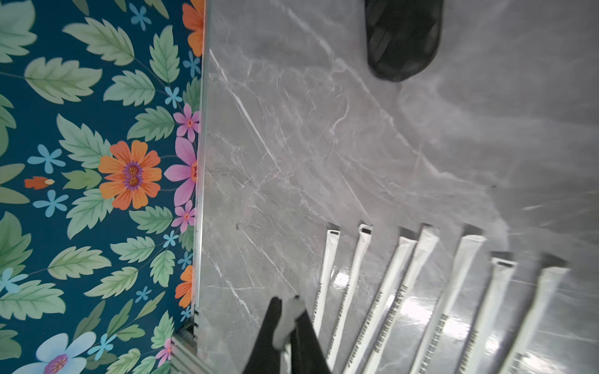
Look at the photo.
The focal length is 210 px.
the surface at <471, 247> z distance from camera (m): 0.20
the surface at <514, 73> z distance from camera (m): 0.17
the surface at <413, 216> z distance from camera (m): 0.22
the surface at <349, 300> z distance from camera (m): 0.26
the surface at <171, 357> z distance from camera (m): 0.48
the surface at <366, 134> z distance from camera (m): 0.23
